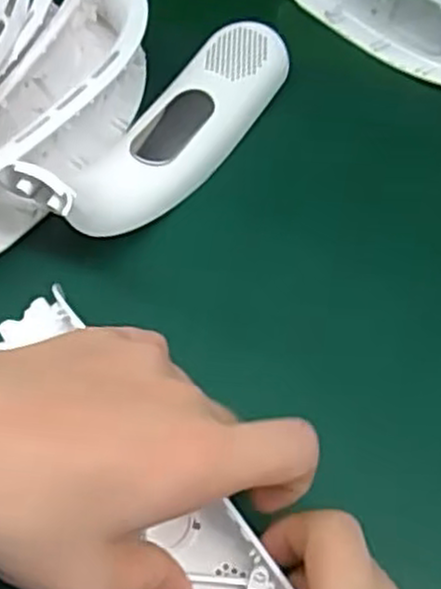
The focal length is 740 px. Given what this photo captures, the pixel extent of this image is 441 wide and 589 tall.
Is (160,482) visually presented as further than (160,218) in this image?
No

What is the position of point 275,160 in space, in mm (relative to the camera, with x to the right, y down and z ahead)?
(31, -76, 416)

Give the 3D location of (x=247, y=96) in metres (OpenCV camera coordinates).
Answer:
(0.015, -0.112, 0.415)

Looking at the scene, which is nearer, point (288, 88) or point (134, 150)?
point (134, 150)

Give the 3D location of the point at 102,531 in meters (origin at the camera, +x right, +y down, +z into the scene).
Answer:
(-0.034, 0.069, 0.219)

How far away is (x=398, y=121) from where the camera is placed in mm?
434

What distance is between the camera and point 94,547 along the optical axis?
8.63 inches

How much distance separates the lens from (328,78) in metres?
0.45

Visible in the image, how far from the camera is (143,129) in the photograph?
0.40m

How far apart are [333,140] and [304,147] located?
1.8cm

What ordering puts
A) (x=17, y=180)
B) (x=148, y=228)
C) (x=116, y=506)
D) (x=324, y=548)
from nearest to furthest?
(x=116, y=506)
(x=324, y=548)
(x=17, y=180)
(x=148, y=228)

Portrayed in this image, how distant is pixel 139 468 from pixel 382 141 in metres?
0.28

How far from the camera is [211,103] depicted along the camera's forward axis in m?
0.40

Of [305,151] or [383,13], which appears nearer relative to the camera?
[305,151]

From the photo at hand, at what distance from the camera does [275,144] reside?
42.1 centimetres

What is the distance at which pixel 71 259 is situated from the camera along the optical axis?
376mm

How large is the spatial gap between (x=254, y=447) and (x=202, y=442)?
0.02 m

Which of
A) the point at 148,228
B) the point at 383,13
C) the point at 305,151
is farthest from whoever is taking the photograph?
the point at 383,13

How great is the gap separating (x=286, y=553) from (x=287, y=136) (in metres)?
0.24

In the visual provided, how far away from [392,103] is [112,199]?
18.4 centimetres

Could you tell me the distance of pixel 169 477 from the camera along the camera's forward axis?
0.23 meters

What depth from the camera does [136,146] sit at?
1.280 feet

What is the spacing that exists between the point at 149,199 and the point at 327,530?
0.638 ft
